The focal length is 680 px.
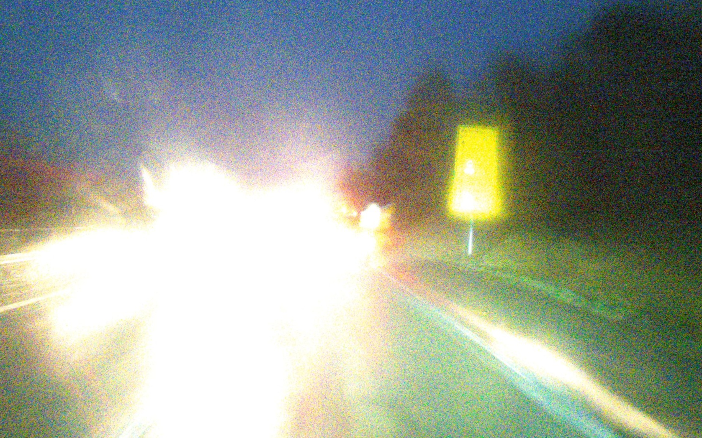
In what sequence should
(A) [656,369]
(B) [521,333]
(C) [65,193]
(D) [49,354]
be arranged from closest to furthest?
(A) [656,369]
(D) [49,354]
(B) [521,333]
(C) [65,193]

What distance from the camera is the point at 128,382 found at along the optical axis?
6.56 meters

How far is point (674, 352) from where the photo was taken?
26.0 feet

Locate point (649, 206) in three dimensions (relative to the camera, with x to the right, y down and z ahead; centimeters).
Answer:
(861, -35, 1966)

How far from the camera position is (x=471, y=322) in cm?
1070

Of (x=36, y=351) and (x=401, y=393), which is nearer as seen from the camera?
(x=401, y=393)

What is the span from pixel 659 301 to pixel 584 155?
12.1m

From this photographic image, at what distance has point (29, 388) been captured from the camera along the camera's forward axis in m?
6.21

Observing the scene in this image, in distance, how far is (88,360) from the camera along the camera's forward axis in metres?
7.49

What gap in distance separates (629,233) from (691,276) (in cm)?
459

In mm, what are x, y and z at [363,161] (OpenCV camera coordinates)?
(1209, -5231, 64088)

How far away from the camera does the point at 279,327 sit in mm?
10161

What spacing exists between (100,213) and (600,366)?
6192 centimetres

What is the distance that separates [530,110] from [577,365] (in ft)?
75.2

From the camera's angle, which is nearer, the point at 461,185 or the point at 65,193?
the point at 461,185

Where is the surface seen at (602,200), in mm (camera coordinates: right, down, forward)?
(8569, -606, 23157)

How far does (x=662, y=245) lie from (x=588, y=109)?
34.5 feet

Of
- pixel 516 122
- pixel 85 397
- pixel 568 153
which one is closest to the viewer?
pixel 85 397

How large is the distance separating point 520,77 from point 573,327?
66.4 ft

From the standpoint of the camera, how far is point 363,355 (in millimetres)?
7910

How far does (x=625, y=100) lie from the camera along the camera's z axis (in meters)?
21.9

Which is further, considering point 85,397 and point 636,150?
point 636,150

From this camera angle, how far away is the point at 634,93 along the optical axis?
70.8 ft
